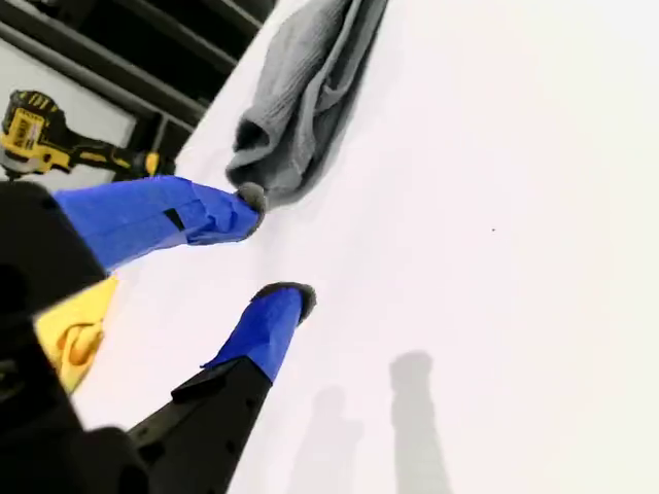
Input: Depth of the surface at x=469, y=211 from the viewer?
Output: ~188 millimeters
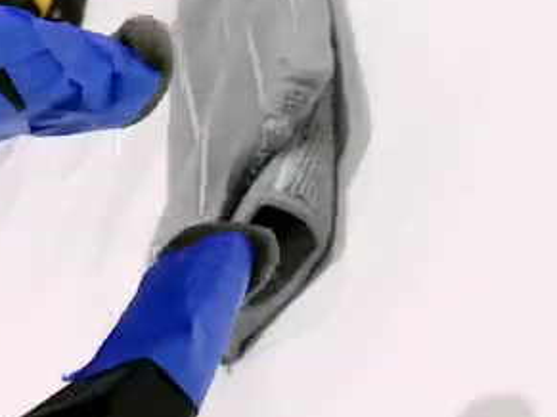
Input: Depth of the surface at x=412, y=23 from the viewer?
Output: ~274 millimeters
